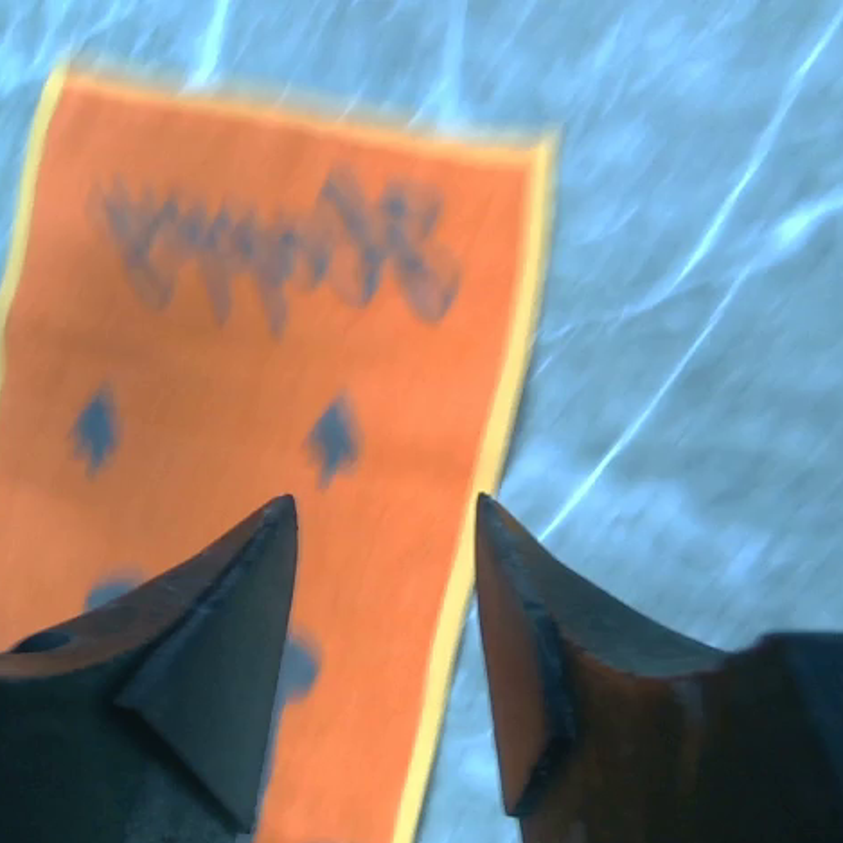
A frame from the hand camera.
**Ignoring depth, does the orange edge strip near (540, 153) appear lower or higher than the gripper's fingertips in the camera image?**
higher

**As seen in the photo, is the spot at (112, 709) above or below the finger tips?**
below

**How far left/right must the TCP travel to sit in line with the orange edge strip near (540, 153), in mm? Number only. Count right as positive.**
60

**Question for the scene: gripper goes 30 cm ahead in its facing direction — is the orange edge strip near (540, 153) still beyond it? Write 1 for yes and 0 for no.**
0

